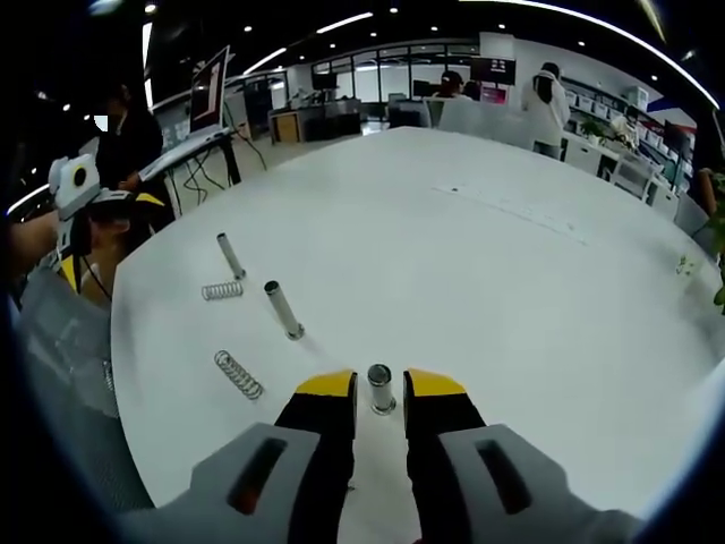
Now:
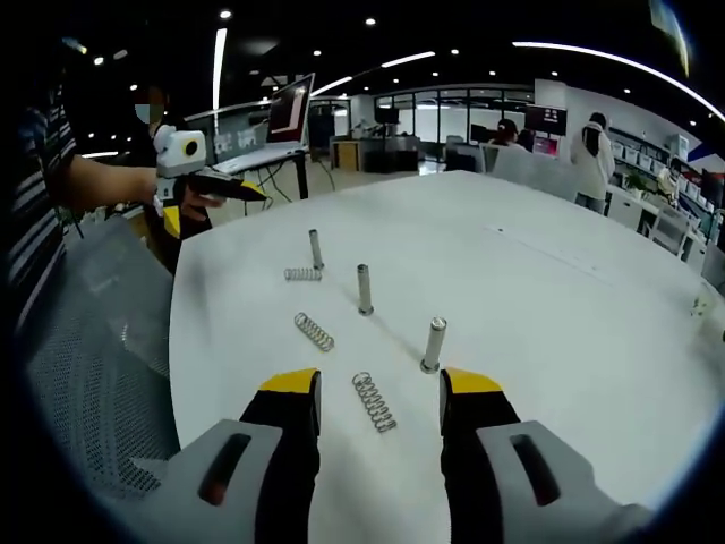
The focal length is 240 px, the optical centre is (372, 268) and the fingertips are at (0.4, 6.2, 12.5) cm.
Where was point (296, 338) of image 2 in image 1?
[221, 382]
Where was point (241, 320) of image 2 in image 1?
[166, 364]
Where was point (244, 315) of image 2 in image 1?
[168, 357]
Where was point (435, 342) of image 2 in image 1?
[381, 394]
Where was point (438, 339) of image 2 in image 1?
[383, 391]
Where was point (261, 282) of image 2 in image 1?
[181, 308]
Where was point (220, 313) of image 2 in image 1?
[146, 357]
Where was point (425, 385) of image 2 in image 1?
[378, 424]
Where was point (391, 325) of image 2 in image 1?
[327, 348]
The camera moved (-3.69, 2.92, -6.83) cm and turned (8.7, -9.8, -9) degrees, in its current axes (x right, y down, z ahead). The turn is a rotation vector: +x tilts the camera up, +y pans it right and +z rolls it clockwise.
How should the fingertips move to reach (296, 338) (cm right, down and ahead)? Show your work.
Same point in image 1: (221, 382)
Lens distortion: too large to triangulate
Depth ~ 23.0 cm
Right of the camera ~ -7.8 cm
Down from the camera ~ 7.1 cm
From the fingertips = (right, down, depth) - fingertips = (-7.8, 7.1, 23.0) - (0.4, 6.2, 12.5) = (-8.2, 0.9, 10.5) cm
Between the fingers? no
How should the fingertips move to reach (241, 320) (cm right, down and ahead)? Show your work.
Same point in image 1: (166, 364)
Lens distortion: too large to triangulate
Depth ~ 25.1 cm
Right of the camera ~ -15.5 cm
Down from the camera ~ 6.1 cm
From the fingertips = (right, down, depth) - fingertips = (-15.5, 6.1, 25.1) - (0.4, 6.2, 12.5) = (-15.9, -0.1, 12.6) cm
Between the fingers? no
